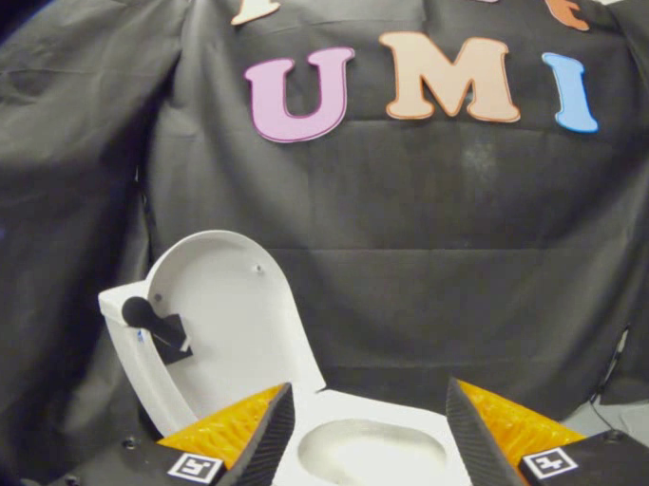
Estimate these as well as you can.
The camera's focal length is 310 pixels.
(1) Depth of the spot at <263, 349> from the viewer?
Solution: roughly 23.4 in
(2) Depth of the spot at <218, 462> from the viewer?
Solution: roughly 2.6 in
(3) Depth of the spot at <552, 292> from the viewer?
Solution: roughly 27.5 in
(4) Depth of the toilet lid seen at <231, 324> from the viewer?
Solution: roughly 21.2 in
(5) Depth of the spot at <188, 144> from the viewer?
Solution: roughly 32.4 in
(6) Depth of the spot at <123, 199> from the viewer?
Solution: roughly 29.5 in
